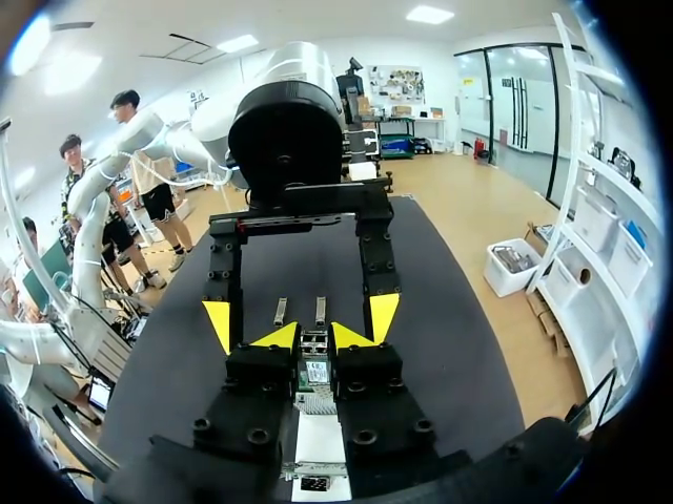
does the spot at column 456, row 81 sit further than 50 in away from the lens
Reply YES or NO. YES
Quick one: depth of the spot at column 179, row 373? I'd say 0.271 m.
